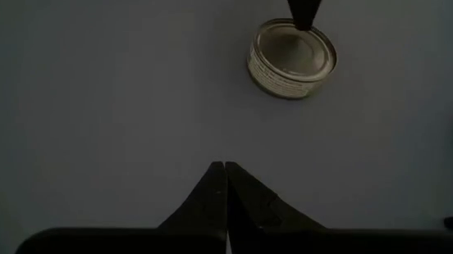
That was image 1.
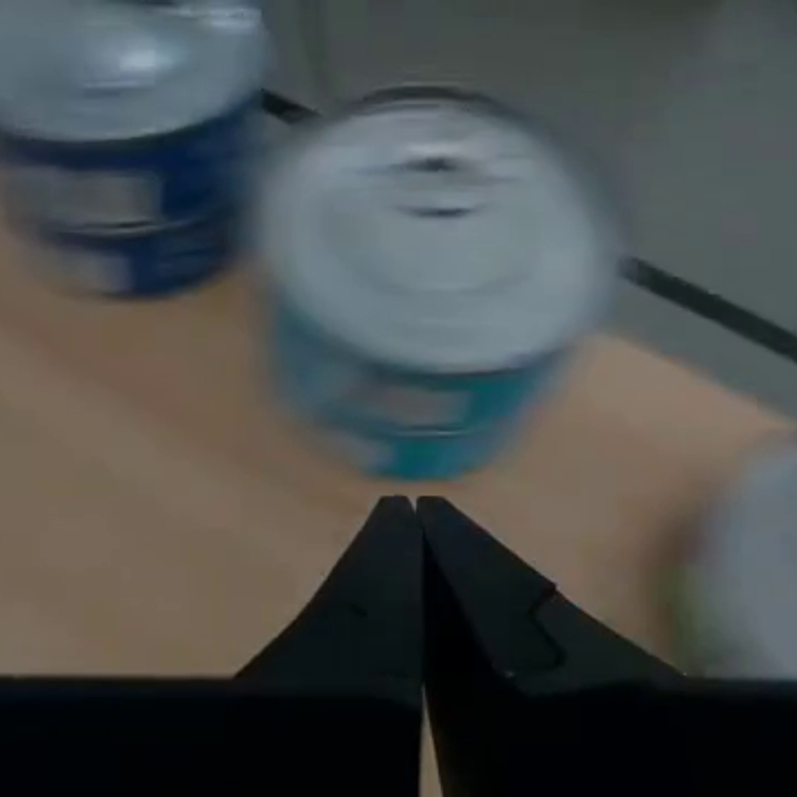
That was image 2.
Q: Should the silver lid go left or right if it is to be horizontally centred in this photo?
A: right
